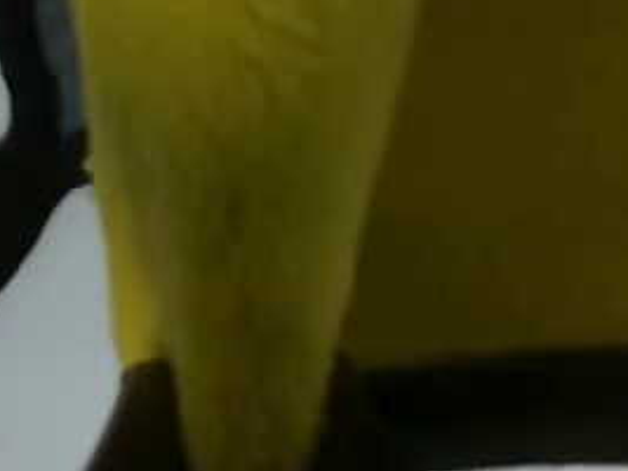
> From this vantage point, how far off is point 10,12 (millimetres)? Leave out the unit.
225
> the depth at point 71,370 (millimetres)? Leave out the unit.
238
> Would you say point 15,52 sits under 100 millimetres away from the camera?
No
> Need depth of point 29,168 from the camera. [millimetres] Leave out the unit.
231
